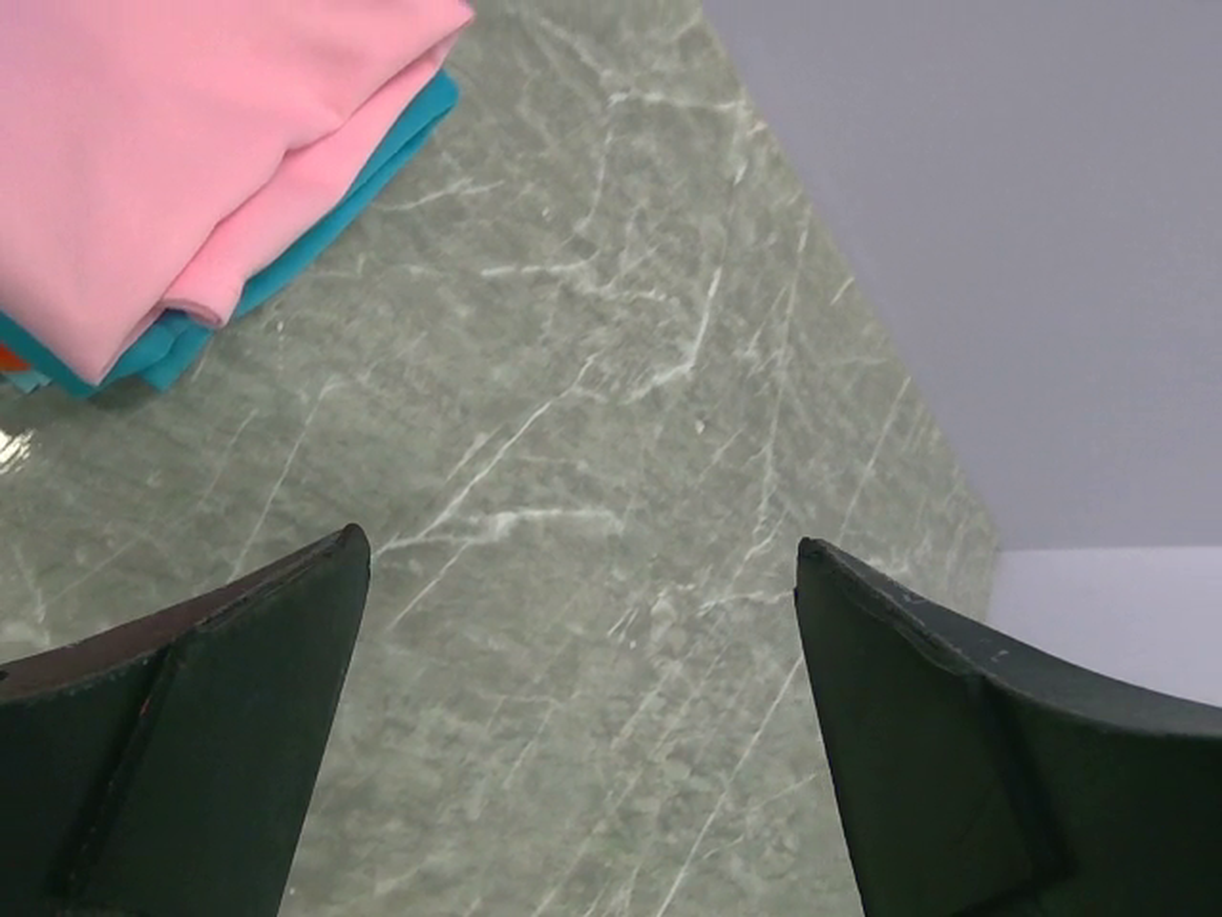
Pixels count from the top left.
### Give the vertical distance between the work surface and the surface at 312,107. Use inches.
2.5

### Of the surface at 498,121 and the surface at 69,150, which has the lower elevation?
surface at 498,121

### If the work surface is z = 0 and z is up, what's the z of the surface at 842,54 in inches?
3.0

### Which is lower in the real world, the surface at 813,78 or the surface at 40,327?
surface at 813,78

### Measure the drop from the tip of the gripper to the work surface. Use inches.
7.7

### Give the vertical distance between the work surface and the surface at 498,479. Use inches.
0.0

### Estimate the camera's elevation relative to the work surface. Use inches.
12.0

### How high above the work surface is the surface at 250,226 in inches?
2.8

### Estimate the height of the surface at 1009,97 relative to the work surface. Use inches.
6.7

